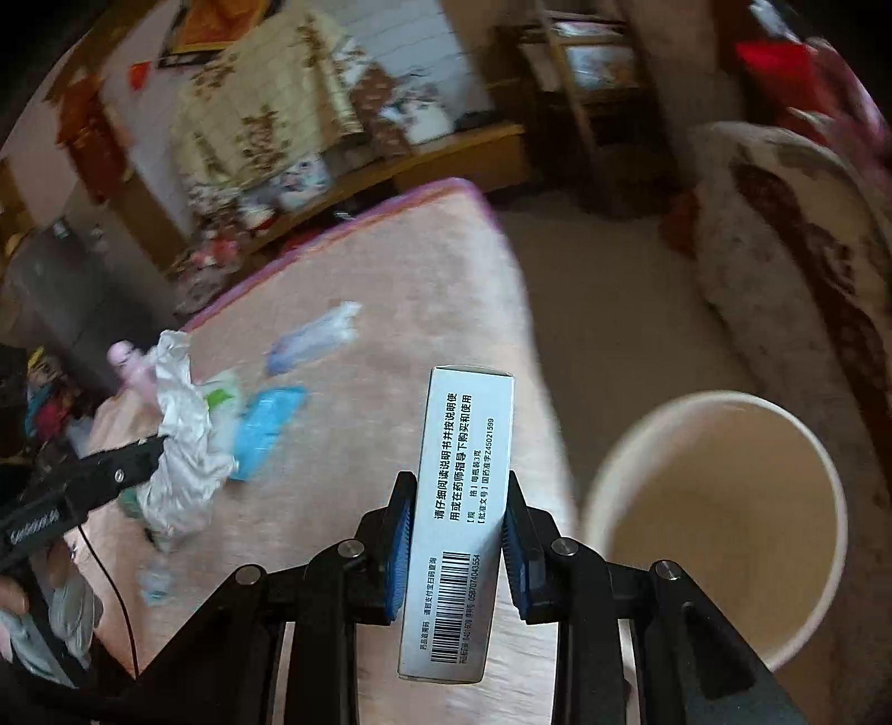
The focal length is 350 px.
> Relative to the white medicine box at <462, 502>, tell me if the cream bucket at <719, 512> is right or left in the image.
Right
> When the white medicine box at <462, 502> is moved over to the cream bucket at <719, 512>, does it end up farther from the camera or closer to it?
Farther
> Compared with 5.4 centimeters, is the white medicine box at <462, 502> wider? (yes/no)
No
